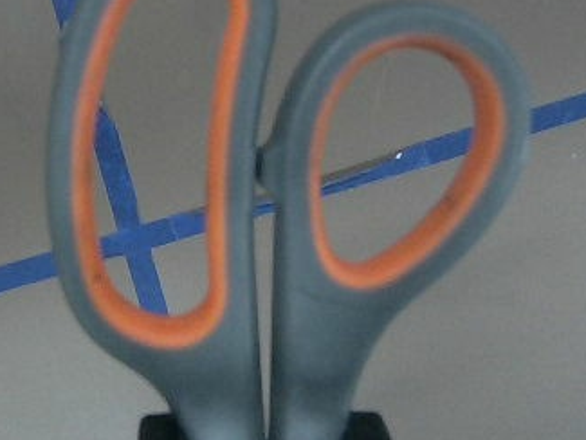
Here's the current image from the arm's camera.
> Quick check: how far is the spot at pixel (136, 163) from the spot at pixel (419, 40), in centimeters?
about 11.2 cm
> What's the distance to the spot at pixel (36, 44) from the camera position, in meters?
about 0.290 m
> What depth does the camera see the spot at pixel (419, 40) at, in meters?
about 0.298 m
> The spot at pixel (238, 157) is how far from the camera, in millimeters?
about 142 mm
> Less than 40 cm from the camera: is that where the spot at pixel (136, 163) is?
yes
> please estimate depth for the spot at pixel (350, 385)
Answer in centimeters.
about 15.0 cm
